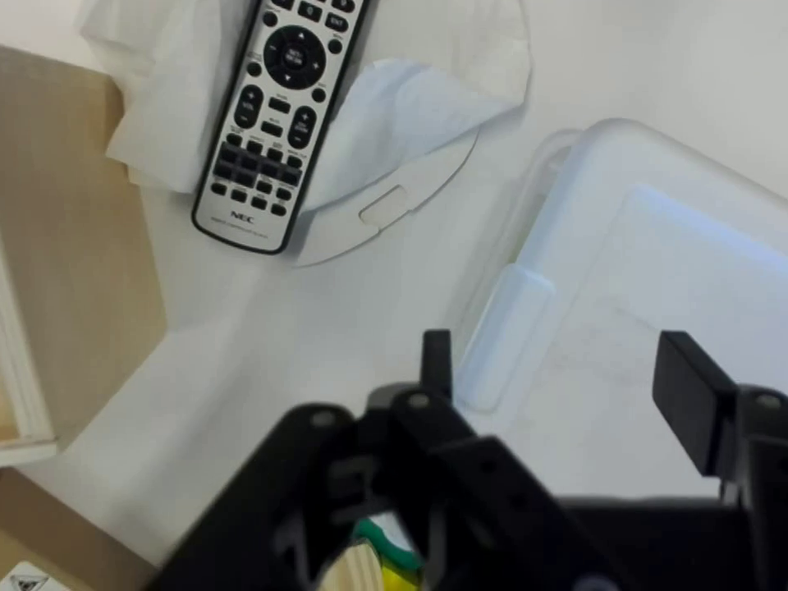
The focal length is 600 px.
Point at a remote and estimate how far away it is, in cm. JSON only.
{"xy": [301, 31], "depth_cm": 29.5}
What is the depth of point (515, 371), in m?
0.251
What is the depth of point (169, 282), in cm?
33.6
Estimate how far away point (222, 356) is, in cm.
35.1
